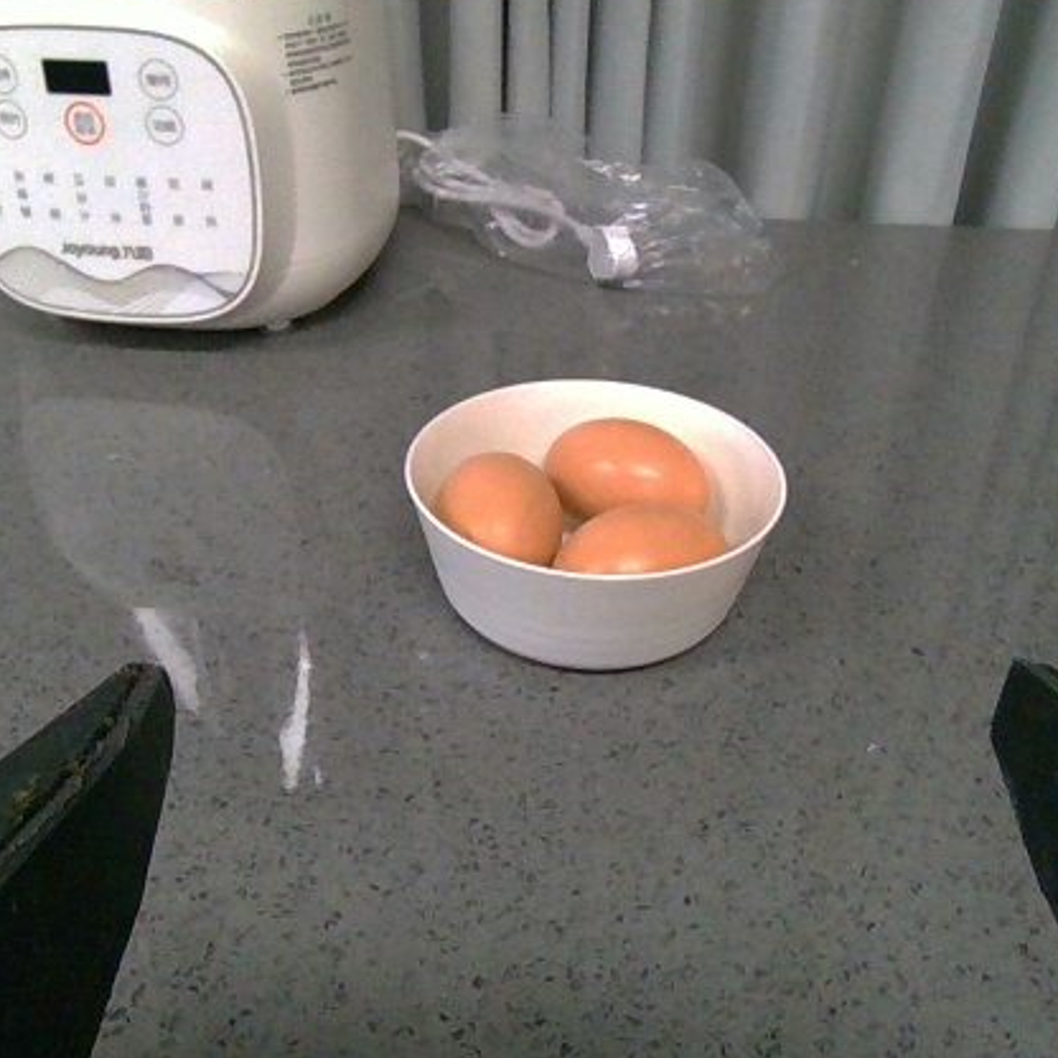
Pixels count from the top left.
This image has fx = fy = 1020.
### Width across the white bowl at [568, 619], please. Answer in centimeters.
Around 10.5 cm.

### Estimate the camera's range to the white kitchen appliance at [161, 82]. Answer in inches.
Around 16.7 in.

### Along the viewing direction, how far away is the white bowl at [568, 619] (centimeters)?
Around 28.6 cm.

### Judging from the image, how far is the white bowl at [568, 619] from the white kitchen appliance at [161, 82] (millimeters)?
Around 294 mm.

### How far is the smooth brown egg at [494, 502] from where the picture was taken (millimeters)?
Around 312 mm.

